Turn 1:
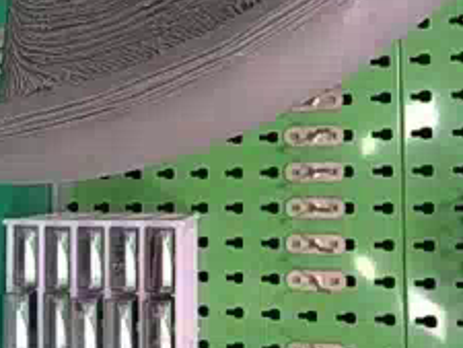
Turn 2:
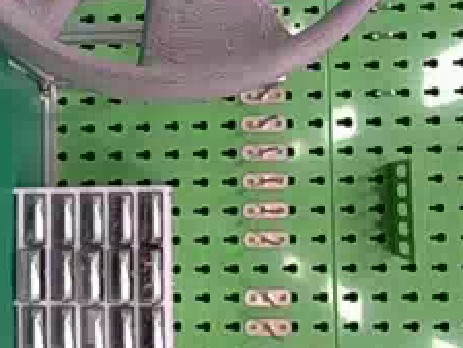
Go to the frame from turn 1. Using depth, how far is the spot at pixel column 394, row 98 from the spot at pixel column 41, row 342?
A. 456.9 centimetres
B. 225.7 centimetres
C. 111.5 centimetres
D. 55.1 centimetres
D.
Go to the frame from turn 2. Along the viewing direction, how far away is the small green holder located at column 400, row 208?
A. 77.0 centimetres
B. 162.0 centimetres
A.
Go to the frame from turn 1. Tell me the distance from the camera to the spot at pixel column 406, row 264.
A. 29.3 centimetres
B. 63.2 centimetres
B.
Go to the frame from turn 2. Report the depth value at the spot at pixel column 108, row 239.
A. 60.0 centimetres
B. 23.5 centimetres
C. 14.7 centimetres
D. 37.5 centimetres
A.
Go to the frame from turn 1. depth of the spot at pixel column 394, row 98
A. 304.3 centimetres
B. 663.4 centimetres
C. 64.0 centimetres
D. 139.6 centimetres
C.
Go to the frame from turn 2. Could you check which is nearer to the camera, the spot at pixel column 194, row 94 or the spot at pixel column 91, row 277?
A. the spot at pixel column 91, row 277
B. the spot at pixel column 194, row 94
B.
